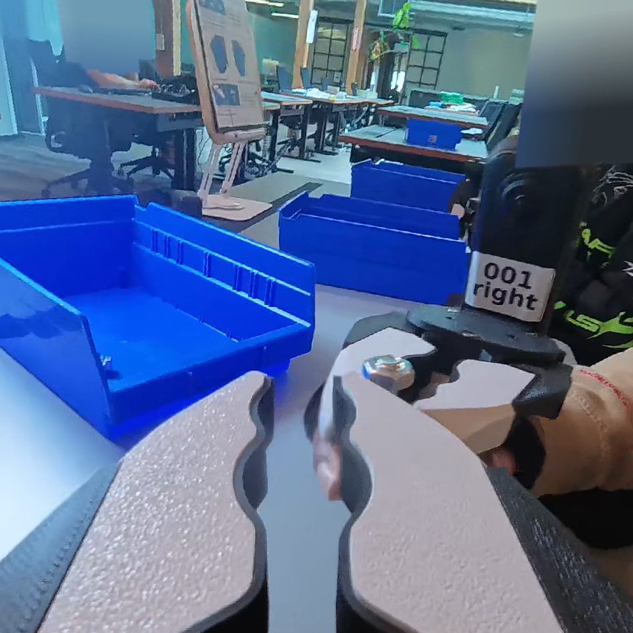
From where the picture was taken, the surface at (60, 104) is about 358.7 cm away.
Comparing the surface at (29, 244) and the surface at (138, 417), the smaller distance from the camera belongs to the surface at (138, 417).
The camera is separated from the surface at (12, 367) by 44.9 cm.
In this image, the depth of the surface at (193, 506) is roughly 8.1 cm.
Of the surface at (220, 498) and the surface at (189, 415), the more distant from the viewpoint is the surface at (189, 415).
